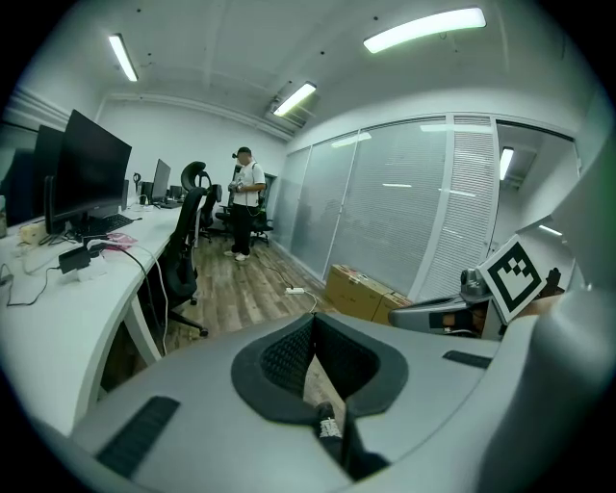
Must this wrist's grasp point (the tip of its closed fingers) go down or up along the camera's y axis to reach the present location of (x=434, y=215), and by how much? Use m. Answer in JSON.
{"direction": "up", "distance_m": 0.318}

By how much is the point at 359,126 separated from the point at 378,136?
0.436 m

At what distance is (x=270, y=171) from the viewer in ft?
11.608

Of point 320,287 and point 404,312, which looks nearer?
point 404,312

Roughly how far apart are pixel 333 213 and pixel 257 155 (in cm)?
263.0

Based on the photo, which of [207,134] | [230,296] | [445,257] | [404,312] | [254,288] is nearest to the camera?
[404,312]

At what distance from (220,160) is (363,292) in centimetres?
371.0

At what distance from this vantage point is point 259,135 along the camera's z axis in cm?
301.0

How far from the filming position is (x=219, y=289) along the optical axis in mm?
1393

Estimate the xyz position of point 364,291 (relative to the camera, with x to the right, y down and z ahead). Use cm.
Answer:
(52.8, 46.3, 134.3)

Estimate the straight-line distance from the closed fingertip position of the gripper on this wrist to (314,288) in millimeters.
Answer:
1957

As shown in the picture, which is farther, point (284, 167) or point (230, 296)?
point (284, 167)

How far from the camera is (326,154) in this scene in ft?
7.442

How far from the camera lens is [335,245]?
2060mm

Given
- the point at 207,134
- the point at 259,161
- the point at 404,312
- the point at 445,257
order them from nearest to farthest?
the point at 404,312
the point at 445,257
the point at 207,134
the point at 259,161

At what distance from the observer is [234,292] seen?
143.1 centimetres

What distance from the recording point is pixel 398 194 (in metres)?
1.354

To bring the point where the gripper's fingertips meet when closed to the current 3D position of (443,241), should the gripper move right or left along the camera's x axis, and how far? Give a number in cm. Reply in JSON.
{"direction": "right", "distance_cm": 115.4}

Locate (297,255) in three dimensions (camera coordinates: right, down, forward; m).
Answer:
(-0.243, 0.221, 2.795)

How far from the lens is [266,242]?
343.3 centimetres

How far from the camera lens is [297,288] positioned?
5.999 feet

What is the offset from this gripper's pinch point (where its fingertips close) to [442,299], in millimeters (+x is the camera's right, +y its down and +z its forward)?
(186, 29, 53)

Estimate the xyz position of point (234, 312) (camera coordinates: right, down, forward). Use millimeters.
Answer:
(-687, 618, 1158)

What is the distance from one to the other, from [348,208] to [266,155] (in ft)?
9.259

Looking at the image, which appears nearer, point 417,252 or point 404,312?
point 404,312

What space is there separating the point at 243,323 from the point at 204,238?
2415 mm

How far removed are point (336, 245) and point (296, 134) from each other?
3046 millimetres
